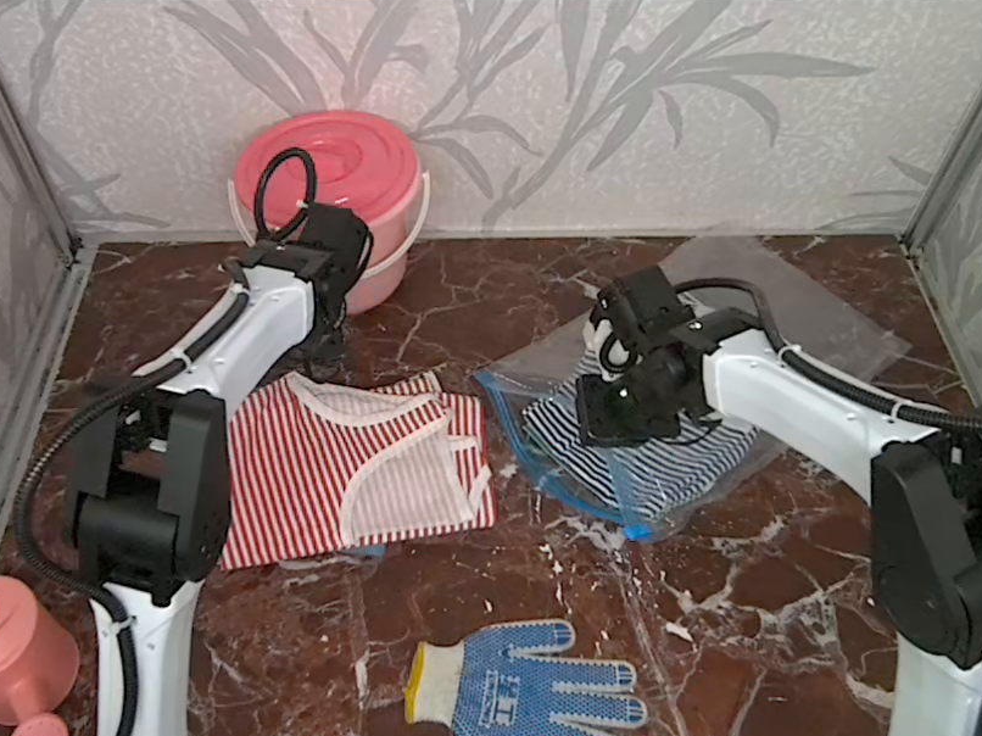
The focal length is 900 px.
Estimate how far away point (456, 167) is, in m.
1.19
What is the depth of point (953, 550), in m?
0.51
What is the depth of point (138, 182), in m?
1.20
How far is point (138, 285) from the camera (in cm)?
118.5
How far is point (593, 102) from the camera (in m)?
1.12
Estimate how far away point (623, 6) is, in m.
1.02
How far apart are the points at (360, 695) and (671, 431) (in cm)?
39.1
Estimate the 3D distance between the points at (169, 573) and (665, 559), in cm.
55.0
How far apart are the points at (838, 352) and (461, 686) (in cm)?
62.3
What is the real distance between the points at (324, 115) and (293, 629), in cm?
60.5
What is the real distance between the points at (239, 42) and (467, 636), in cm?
70.6
